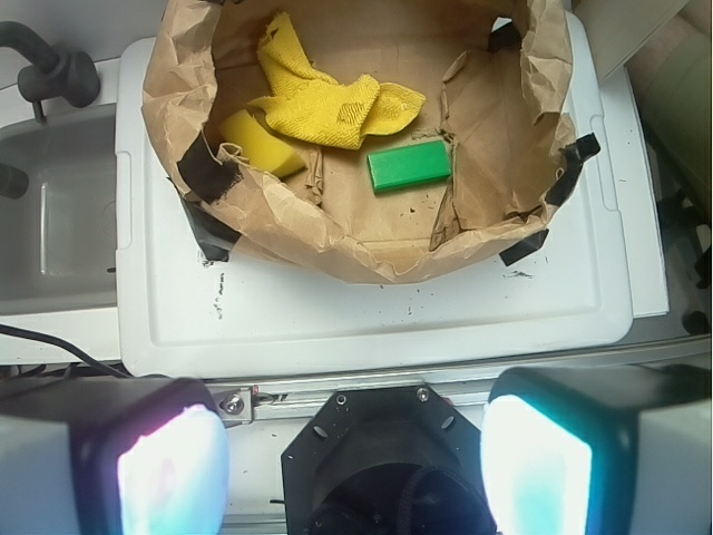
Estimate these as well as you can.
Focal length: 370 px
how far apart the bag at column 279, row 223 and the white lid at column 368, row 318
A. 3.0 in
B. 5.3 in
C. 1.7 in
B
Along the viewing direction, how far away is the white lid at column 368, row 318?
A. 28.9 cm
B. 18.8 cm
A
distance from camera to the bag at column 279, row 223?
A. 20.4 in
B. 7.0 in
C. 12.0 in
B
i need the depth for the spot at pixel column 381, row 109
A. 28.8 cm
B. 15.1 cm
A
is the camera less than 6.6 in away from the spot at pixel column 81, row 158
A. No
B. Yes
A
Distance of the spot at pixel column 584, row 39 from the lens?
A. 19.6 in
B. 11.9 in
B
